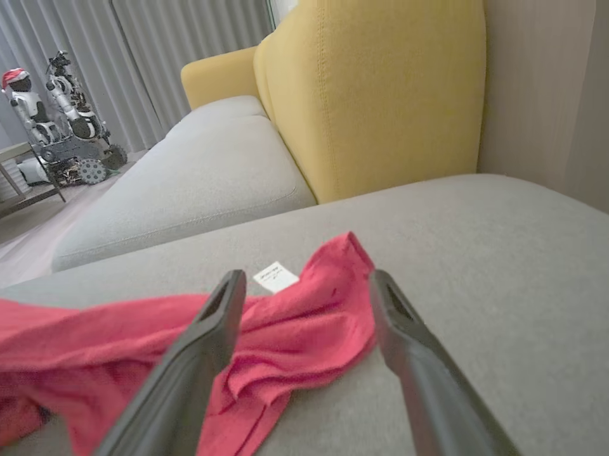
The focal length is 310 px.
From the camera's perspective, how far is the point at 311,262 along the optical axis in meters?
0.25

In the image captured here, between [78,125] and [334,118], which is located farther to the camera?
[78,125]

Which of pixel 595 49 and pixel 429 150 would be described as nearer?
pixel 595 49

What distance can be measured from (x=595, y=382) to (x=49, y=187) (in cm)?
366.9

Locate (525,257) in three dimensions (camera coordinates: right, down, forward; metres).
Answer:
(0.198, 0.026, 0.278)

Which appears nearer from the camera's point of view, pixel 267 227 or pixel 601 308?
pixel 601 308

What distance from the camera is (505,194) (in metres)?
0.41

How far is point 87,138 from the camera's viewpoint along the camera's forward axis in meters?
2.61

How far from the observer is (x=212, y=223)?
0.62 metres

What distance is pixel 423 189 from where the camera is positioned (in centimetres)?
47.1

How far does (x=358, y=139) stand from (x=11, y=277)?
1.67 meters

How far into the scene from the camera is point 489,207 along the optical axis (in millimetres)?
368

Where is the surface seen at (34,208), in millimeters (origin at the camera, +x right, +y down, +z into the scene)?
(-2035, -148, 2323)

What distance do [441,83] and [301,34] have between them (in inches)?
9.57

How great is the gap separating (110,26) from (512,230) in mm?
3886

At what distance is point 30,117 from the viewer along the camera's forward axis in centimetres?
288.8

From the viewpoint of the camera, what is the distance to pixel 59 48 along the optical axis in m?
3.01

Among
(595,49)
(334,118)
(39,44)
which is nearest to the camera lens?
(595,49)

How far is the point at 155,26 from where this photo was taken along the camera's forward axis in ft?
10.13

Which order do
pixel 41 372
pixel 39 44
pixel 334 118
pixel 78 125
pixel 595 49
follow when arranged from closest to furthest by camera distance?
pixel 41 372 < pixel 595 49 < pixel 334 118 < pixel 78 125 < pixel 39 44

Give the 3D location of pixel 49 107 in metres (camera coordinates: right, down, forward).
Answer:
(-2.568, -1.218, 3.164)

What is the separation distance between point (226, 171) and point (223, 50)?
10.055 feet

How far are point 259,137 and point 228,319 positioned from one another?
1.04 meters
